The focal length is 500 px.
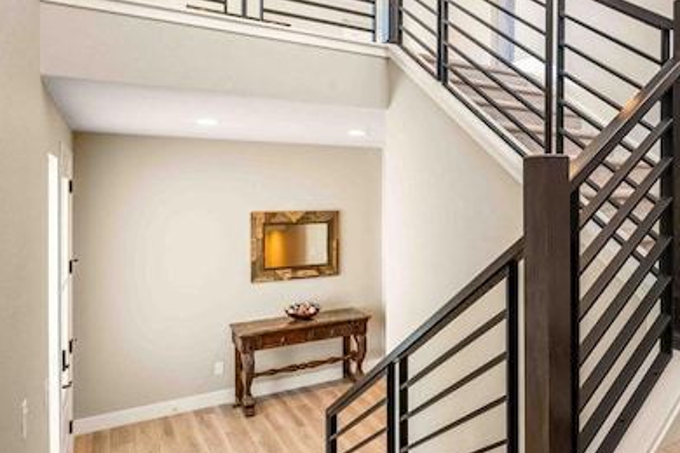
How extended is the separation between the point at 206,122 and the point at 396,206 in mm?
1668

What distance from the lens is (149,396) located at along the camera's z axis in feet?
16.1

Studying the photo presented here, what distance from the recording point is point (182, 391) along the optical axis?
5.03m

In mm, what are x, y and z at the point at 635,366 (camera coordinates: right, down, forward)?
(796, 377, 1267)

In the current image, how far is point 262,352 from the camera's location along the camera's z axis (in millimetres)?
5261

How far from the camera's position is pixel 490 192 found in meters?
2.11

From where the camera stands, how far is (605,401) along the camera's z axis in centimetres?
120

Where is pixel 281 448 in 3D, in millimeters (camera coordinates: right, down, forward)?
(-451, 1828, 4269)

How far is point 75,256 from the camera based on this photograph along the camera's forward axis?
458 centimetres

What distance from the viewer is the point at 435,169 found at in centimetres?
249

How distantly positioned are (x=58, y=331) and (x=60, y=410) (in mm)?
614

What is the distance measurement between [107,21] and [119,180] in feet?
8.39

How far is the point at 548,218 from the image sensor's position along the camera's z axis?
1.06 metres

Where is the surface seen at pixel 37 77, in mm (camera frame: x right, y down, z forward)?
(-1220, -614, 2236)

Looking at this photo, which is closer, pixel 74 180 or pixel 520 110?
pixel 520 110

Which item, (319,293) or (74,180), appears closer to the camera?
(74,180)

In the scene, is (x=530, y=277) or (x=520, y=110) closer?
(x=530, y=277)

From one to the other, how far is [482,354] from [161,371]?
143 inches

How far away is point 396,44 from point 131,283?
10.9ft

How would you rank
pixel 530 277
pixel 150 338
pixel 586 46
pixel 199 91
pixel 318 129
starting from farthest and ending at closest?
pixel 150 338 → pixel 318 129 → pixel 586 46 → pixel 199 91 → pixel 530 277

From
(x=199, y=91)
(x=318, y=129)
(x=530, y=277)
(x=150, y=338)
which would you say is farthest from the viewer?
(x=150, y=338)

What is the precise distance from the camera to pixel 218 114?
3.31 meters

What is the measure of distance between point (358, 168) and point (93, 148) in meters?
2.50
